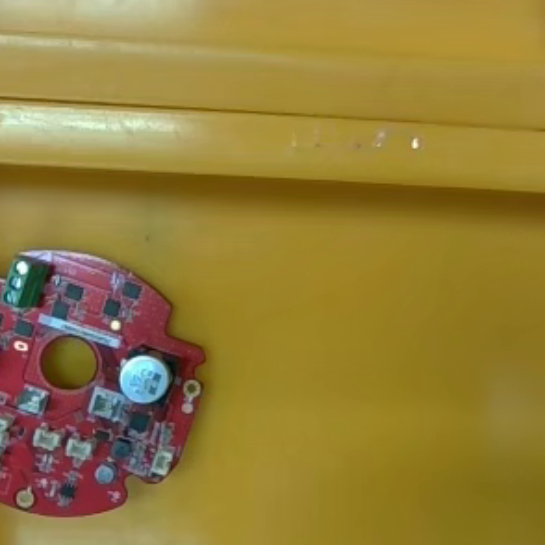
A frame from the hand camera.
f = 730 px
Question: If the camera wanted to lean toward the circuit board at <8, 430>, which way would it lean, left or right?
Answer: Left.

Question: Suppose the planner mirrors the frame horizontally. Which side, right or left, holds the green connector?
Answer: Right.

